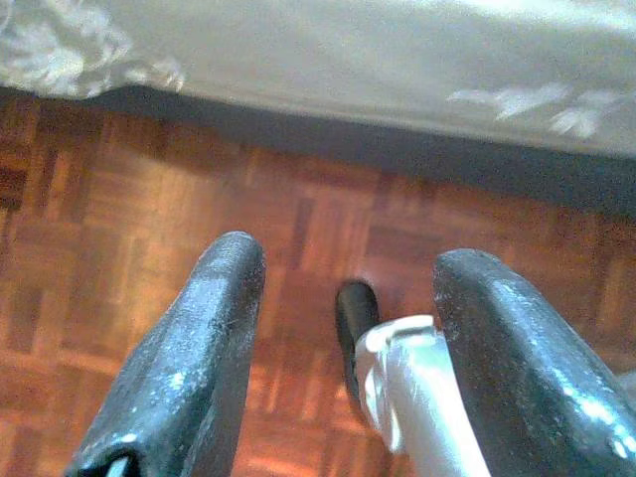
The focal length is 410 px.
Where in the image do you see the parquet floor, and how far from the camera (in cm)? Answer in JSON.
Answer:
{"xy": [120, 248], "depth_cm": 68.3}

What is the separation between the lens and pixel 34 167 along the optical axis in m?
0.684

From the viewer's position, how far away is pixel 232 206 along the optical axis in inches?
26.68

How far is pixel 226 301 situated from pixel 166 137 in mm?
690

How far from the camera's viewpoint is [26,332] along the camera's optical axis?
2.254 ft

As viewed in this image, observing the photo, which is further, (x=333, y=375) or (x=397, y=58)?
(x=333, y=375)

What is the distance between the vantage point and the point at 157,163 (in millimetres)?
685

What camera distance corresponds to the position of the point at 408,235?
0.677m

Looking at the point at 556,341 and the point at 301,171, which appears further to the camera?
the point at 301,171

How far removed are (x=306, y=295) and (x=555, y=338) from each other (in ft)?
2.036

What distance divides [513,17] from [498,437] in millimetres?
293

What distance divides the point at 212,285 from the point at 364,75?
32.1cm

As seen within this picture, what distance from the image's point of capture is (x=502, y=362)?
0.224 feet

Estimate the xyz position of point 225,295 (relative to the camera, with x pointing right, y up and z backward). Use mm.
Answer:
(-17, -10, -69)

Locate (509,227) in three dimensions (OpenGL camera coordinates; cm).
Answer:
(30.8, 2.1, -68.2)

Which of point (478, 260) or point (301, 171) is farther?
point (301, 171)

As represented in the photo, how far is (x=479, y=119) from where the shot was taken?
0.390m

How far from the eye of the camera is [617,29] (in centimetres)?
27.4
